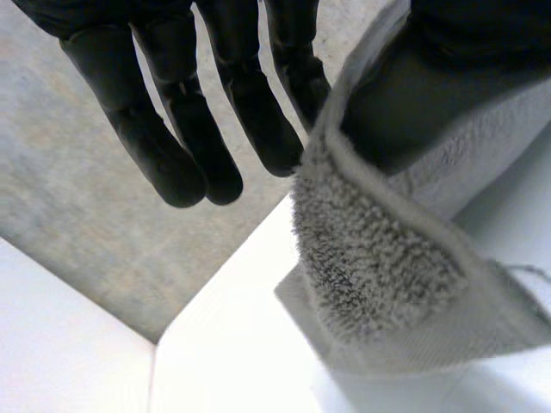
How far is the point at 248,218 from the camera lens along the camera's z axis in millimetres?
711

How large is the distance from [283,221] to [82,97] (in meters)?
0.42

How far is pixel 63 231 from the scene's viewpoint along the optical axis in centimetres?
61.5

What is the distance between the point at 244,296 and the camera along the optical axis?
0.52m

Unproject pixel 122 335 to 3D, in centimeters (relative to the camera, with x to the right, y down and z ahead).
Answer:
(-28.1, 23.2, 61.5)

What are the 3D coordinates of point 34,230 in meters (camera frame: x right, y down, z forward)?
(-0.436, 0.037, 0.603)

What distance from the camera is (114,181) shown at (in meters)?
0.63

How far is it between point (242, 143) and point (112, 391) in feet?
1.57

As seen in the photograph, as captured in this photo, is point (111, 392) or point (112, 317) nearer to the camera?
point (111, 392)

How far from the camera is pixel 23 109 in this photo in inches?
22.62

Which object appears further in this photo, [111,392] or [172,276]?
[172,276]

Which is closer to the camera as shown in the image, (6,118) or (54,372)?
(54,372)

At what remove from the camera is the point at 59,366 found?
0.45m

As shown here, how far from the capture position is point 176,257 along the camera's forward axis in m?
0.68

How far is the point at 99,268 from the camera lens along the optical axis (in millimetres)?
640

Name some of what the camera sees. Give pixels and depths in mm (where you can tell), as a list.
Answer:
- bench (232, 345): 438 mm
- towel (379, 267)

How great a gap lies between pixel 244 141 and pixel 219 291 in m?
0.30

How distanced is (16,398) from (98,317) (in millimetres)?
233
